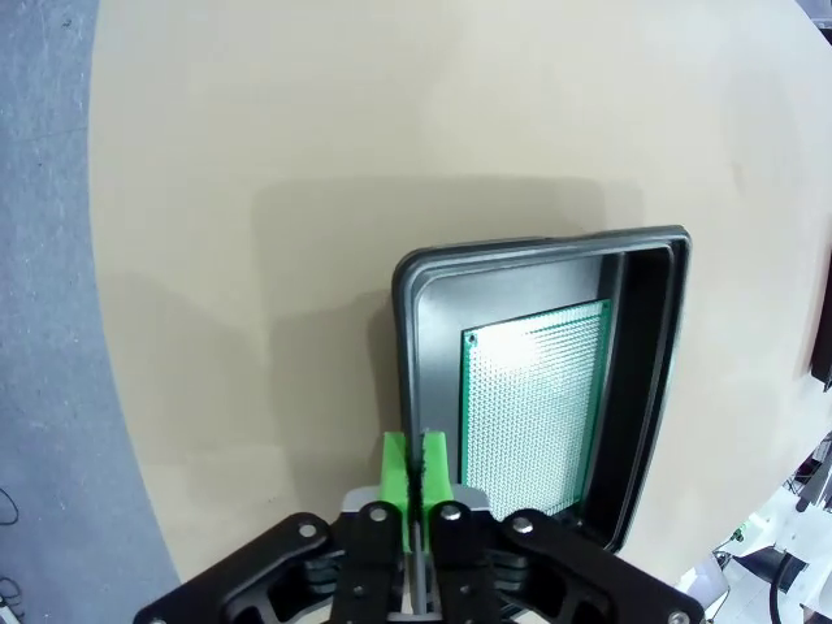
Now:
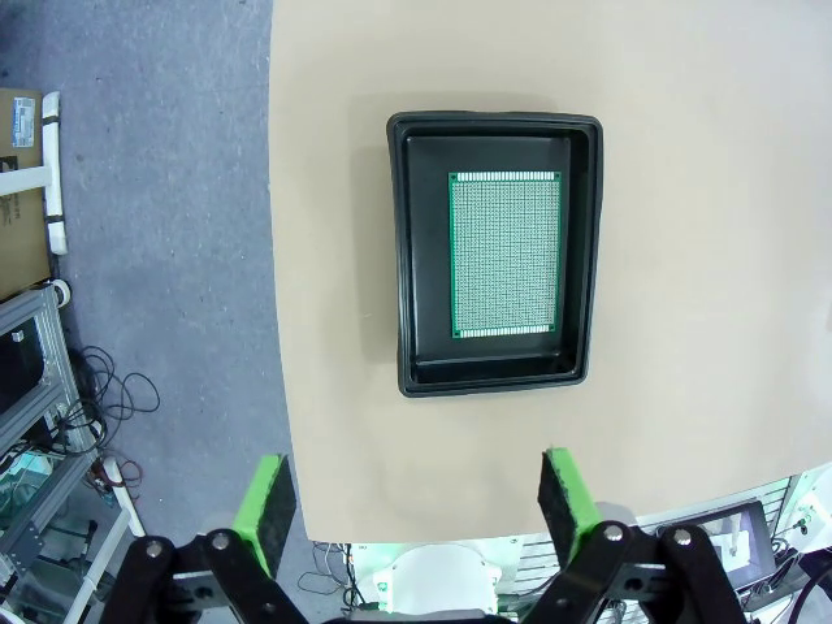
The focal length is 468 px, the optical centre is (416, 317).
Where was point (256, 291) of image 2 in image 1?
[97, 378]
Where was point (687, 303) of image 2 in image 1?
[695, 408]
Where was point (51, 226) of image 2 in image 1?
out of view
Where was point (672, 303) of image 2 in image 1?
[684, 414]
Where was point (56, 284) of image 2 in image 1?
out of view
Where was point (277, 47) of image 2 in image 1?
[111, 83]
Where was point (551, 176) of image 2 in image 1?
[590, 301]
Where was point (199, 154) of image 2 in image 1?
[17, 218]
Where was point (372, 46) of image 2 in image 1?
[312, 79]
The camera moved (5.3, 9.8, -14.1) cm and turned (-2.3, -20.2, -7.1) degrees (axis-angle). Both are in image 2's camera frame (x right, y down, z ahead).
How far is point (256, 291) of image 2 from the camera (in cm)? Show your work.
Match in image 1: (97, 378)
Lens distortion: too large to triangulate
Depth by eye ≈ 120.7 cm
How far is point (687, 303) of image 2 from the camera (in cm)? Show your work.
Match in image 1: (695, 408)
Lens distortion: too large to triangulate
Depth by eye ≈ 34.9 cm
